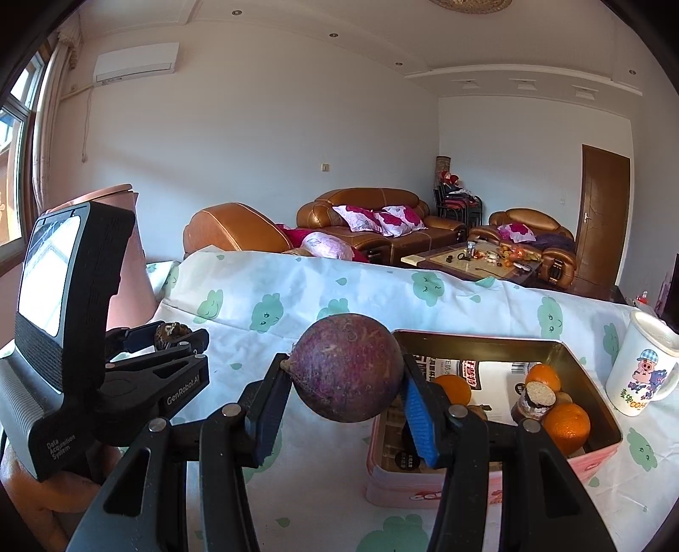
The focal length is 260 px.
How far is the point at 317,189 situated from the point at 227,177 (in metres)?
1.055

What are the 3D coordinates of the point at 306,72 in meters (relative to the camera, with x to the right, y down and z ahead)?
(-0.409, -2.479, 2.138)

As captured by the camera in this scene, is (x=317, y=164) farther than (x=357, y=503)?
Yes

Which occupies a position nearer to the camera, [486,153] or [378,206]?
[378,206]

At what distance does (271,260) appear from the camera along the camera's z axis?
38.4 centimetres

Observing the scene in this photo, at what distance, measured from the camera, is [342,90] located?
2.510 m

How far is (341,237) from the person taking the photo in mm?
2155

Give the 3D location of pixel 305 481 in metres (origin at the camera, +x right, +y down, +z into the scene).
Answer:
(-0.026, 0.129, 0.143)

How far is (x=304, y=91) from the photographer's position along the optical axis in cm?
222.8

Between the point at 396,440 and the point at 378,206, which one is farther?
the point at 378,206

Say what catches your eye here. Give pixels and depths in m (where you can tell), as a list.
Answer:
- pink tin [592,461]
- white cartoon mug [645,365]
- round purple fruit [346,378]: 0.092 m
- small brown jar [537,399]: 0.158 m

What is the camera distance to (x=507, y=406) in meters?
0.191

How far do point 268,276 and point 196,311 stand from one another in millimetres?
126

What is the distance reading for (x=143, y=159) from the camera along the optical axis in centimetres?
150.1

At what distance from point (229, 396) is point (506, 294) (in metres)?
0.340

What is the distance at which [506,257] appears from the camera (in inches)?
69.31

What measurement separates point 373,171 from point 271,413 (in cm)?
358.1

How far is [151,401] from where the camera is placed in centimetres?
8.2
